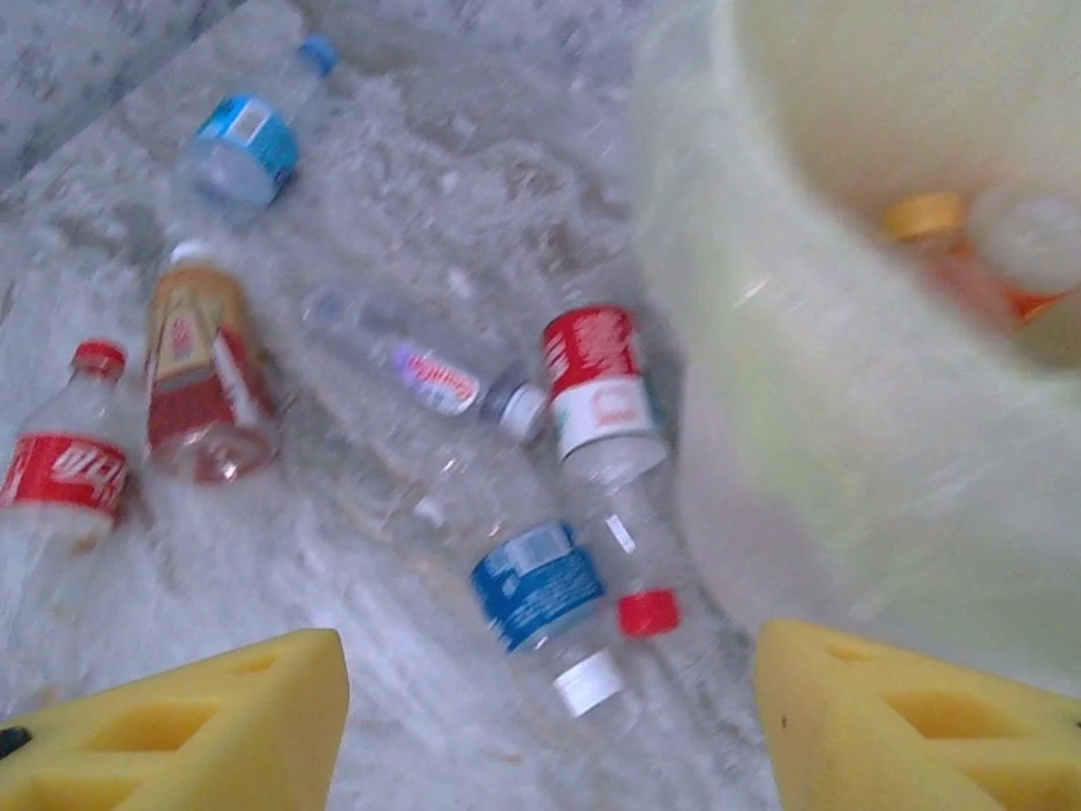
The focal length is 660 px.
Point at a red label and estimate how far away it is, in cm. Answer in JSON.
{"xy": [80, 472], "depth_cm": 39.3}
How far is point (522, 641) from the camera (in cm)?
32.5
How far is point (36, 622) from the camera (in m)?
0.401
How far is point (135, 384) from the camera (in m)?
0.480
